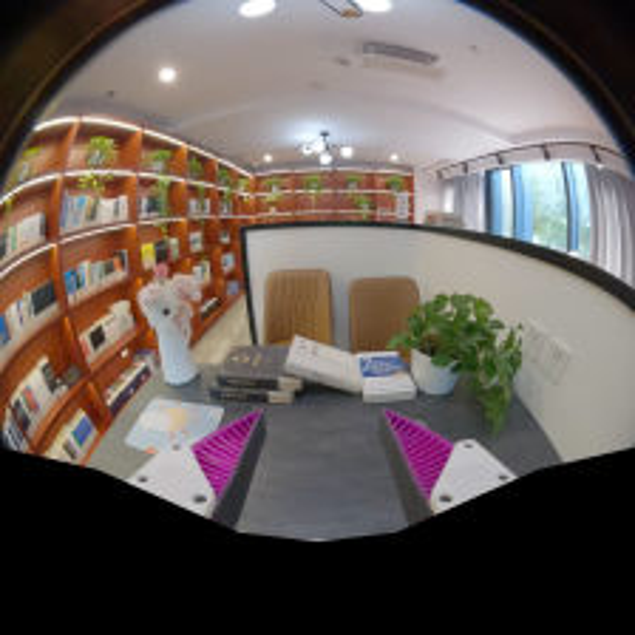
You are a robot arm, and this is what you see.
| the spot at pixel (x=463, y=284) z distance from camera | 0.92 meters |
| estimated depth of the spot at pixel (x=483, y=171) | 2.53 meters |
| the spot at pixel (x=392, y=344) distance from the spot at pixel (x=284, y=469) | 0.38 meters |
| distance from camera to the spot at pixel (x=233, y=197) | 3.51 meters |
| the spot at pixel (x=216, y=188) depth estimate | 2.79 meters |
| farther from camera (the spot at pixel (x=284, y=469) vs the spot at pixel (x=392, y=344)) | the spot at pixel (x=392, y=344) |
| point-to-point distance the spot at pixel (x=369, y=109)–the spot at pixel (x=233, y=197) | 2.63 meters |
| the spot at pixel (x=369, y=109) depth (from camera) | 1.63 meters |
